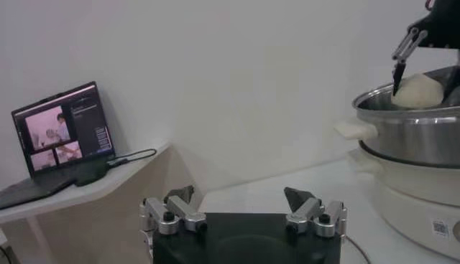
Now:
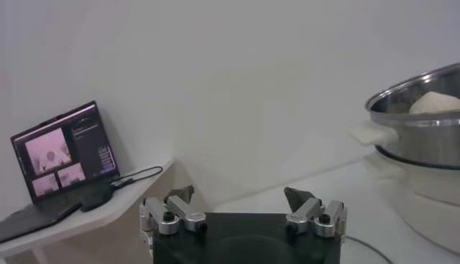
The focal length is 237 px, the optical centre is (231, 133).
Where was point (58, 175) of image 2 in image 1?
[56, 151]
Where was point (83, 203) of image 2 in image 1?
[78, 178]
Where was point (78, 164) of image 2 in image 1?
[76, 142]
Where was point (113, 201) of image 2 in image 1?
[106, 178]
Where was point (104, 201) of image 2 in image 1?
[98, 177]
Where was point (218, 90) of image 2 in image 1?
[217, 79]
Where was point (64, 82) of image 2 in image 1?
[66, 61]
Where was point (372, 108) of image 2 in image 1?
[359, 106]
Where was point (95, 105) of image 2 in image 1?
[95, 85]
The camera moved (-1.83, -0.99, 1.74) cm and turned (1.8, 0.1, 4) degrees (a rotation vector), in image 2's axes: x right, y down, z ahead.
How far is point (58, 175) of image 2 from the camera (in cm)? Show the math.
Same point in image 1: (56, 151)
Lens distortion: small
Corrected for the turn = (56, 151) rotated by (-1.8, -0.1, -4) degrees = (57, 171)
Parallax in y = 171 - 175 = -4 px, too small to triangulate
Depth ~ 78.4 cm
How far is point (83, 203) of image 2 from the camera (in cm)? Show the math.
Same point in image 1: (78, 178)
Lens distortion: small
Corrected for the turn = (78, 178) rotated by (-1.8, -0.1, -4) degrees = (80, 197)
Parallax in y = 197 - 203 = -6 px, too small to triangulate
Depth ~ 52.8 cm
